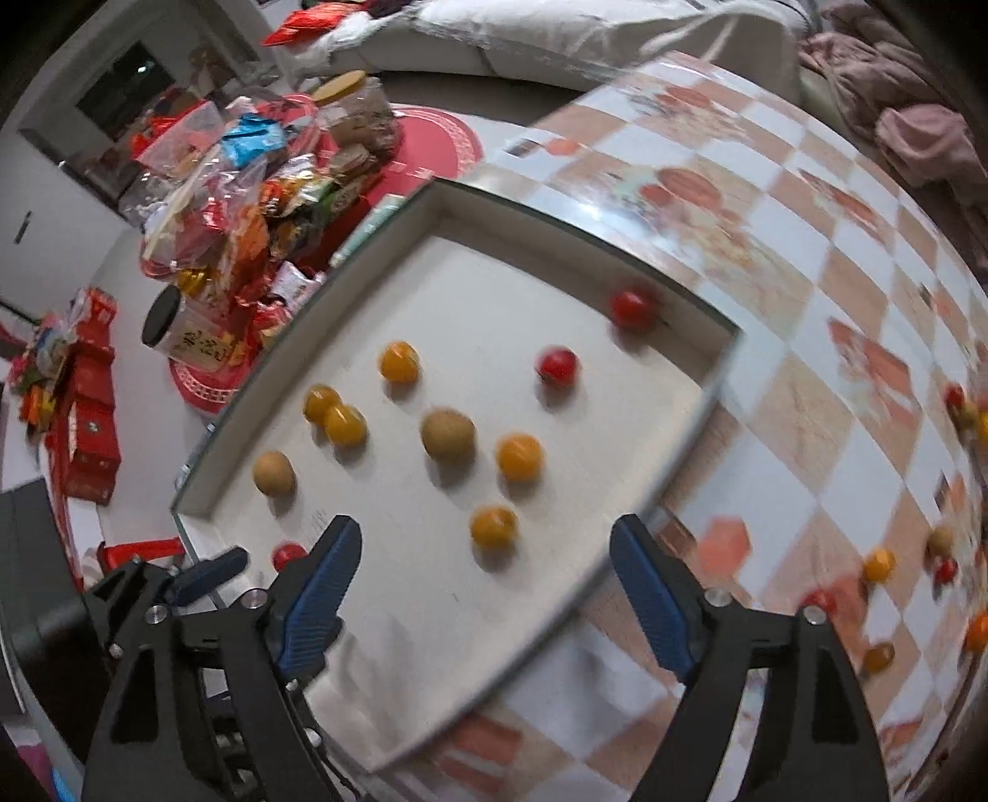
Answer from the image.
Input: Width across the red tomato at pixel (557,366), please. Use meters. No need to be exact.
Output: 0.02
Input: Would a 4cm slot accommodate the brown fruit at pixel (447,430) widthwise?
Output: Yes.
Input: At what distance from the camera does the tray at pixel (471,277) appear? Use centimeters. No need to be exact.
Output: 22
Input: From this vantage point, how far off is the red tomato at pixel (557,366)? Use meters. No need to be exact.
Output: 0.18
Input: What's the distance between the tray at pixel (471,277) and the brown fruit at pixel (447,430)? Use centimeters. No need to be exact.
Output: 11
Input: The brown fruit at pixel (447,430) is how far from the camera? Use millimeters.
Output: 170
